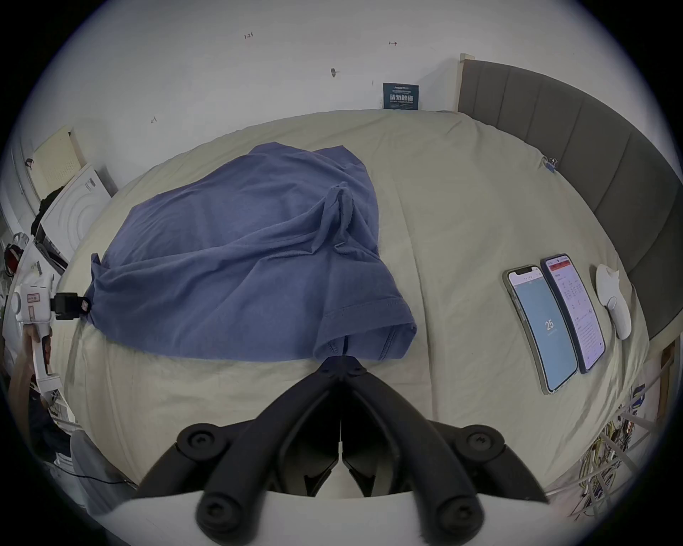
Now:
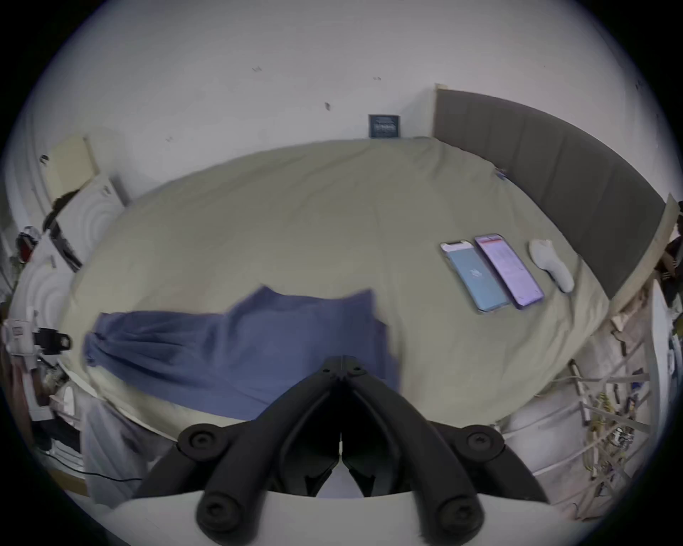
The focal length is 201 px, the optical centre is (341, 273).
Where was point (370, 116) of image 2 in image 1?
[385, 85]
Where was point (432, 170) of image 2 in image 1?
[470, 150]
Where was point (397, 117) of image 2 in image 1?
[416, 88]
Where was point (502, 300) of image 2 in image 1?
[571, 367]
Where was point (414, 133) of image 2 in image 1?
[437, 107]
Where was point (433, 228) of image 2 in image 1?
[491, 240]
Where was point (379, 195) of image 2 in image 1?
[406, 179]
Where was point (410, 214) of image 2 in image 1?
[456, 214]
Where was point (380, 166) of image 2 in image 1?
[402, 139]
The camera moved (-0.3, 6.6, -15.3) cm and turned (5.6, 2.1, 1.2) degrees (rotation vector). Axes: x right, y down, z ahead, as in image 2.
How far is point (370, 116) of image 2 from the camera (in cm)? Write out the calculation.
Match in image 1: (385, 85)
Lens distortion: too large to triangulate
Depth ≈ 89.0 cm
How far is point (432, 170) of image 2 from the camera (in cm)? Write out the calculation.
Match in image 1: (470, 150)
Lens distortion: too large to triangulate
Depth ≈ 53.1 cm
